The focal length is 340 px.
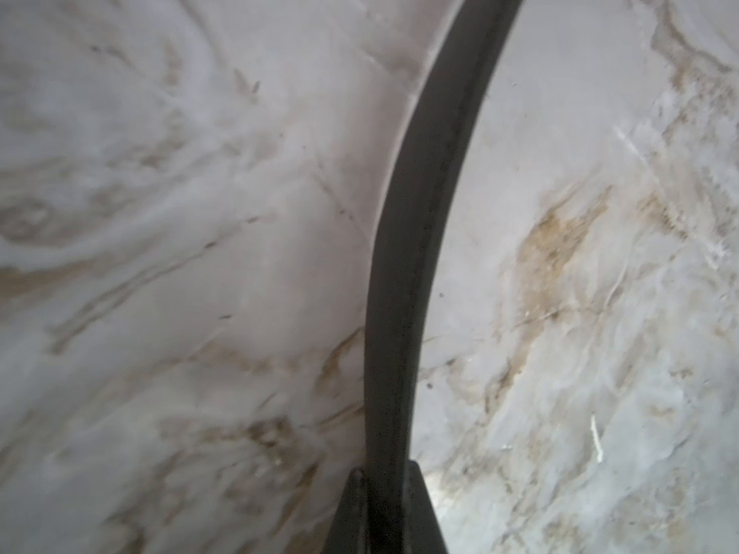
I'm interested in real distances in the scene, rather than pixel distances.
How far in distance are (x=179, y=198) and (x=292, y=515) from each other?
3.17 inches

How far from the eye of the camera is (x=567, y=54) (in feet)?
0.42

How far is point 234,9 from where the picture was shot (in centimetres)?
8.9

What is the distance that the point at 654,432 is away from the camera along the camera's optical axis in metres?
0.14

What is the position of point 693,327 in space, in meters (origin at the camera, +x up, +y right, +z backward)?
(-0.021, 0.142, -0.146)

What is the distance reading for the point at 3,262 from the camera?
7.1 cm

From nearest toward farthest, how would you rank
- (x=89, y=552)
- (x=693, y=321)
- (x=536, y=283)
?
(x=89, y=552) < (x=536, y=283) < (x=693, y=321)

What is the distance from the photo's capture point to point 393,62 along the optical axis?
0.337 ft

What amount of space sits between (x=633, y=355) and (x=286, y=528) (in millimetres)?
140

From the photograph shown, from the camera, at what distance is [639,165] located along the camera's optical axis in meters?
0.14

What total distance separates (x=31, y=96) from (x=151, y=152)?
23mm

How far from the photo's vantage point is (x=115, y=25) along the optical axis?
8.0cm

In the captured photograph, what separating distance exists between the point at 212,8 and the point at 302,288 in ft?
0.23

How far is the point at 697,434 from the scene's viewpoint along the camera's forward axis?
14.4cm

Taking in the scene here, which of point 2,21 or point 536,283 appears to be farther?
point 536,283

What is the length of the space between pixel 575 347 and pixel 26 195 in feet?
0.53

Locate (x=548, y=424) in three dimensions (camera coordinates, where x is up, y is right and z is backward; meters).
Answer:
(-0.049, 0.063, -0.117)

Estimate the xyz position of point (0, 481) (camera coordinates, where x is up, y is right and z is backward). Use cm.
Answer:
(-3.9, -7.6, -6.8)

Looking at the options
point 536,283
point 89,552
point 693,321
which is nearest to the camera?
point 89,552

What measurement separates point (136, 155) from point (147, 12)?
0.104 feet

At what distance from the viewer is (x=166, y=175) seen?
81mm

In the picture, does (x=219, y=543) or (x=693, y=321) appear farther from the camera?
(x=693, y=321)
